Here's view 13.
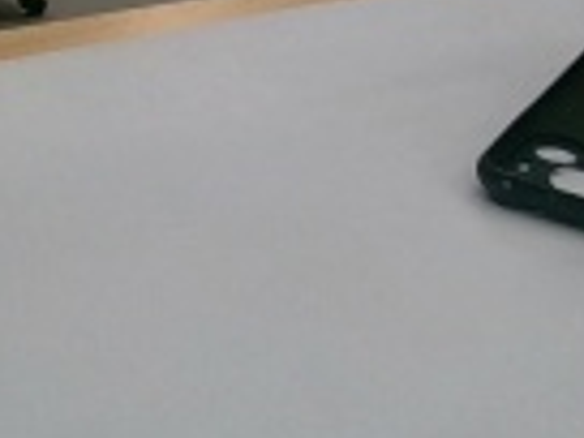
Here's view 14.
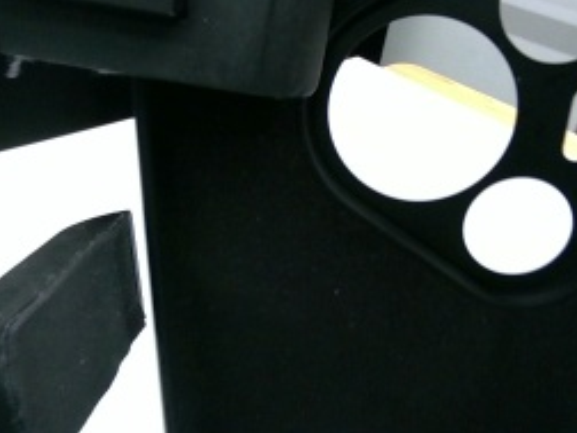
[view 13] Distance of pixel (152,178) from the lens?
Pixel (152,178) sits 35.2 centimeters from the camera.
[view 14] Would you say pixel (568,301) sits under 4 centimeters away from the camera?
Nope
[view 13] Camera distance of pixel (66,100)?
The estimated depth of pixel (66,100) from the camera is 40.9 centimeters.
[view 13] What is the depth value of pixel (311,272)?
Pixel (311,272) is at a depth of 30.3 centimeters.
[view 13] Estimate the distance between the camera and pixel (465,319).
The distance between the lens and pixel (465,319) is 28.4 centimeters.
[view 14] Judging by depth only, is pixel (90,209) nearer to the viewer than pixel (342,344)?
Nope
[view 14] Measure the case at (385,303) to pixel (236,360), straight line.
As the crow flies, the case at (385,303) to pixel (236,360) is 2.9 centimeters.
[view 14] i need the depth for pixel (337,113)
The image puts pixel (337,113) at a depth of 44.0 centimeters.
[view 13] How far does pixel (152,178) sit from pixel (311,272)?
In the real scene, pixel (311,272) and pixel (152,178) are separated by 8.3 centimeters, point to point.
